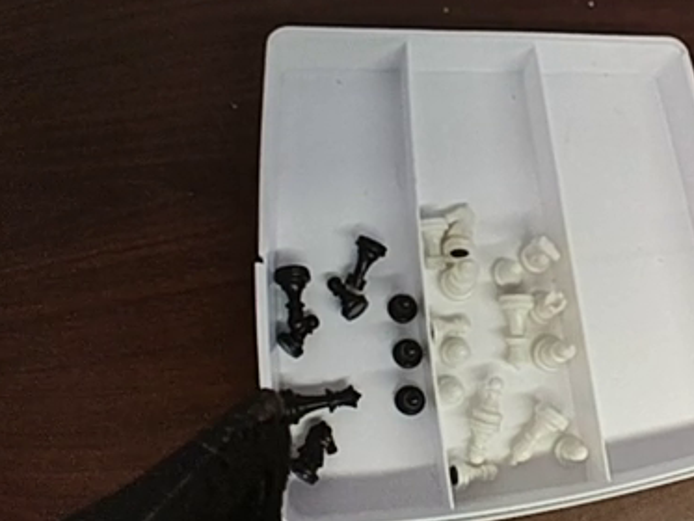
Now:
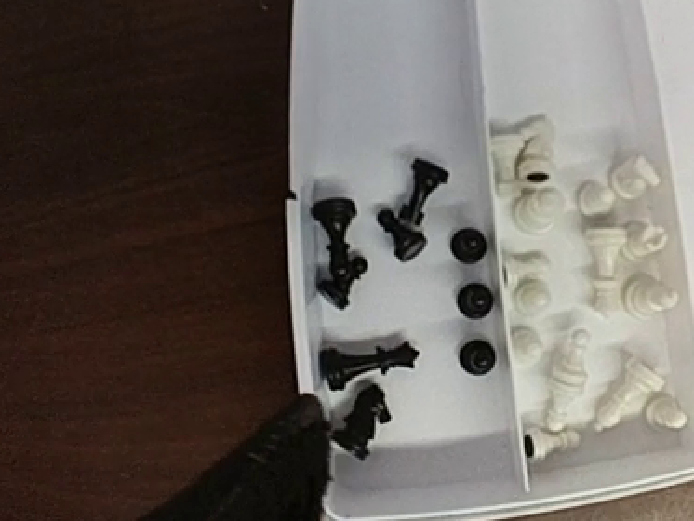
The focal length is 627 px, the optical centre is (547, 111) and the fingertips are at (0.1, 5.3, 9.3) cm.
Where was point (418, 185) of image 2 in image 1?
[361, 257]
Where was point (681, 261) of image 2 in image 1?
[579, 321]
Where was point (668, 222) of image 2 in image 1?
[568, 290]
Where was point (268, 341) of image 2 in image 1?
[234, 384]
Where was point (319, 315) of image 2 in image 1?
[277, 362]
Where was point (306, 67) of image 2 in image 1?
[272, 157]
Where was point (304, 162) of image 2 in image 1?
[269, 235]
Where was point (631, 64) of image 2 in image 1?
[538, 161]
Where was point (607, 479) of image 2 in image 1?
[521, 500]
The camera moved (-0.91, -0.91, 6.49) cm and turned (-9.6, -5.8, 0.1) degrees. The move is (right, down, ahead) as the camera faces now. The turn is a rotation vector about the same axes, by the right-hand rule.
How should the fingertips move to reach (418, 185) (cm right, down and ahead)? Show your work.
Match in image 1: (361, 257)
Lens distortion: too large to triangulate
Depth ≈ 27.0 cm
Right of the camera ≈ -5.7 cm
Down from the camera ≈ 3.3 cm
Offset = (right, down, depth) - fingertips = (-5.7, 3.3, 27.0) - (0.1, 5.3, 9.3) = (-5.8, -2.0, 17.7) cm
Is that point where the fingertips would close? no
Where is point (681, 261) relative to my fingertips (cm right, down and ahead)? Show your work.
Match in image 1: (579, 321)
Lens distortion: too large to triangulate
Depth ≈ 26.2 cm
Right of the camera ≈ 5.8 cm
Down from the camera ≈ 6.5 cm
Offset = (right, down, depth) - fingertips = (5.8, 6.5, 26.2) - (0.1, 5.3, 9.3) = (5.7, 1.2, 16.9) cm
Is that point where the fingertips would close? no
